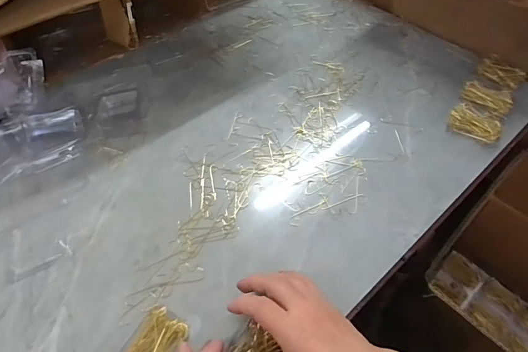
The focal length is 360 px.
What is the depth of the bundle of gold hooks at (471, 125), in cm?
53.0
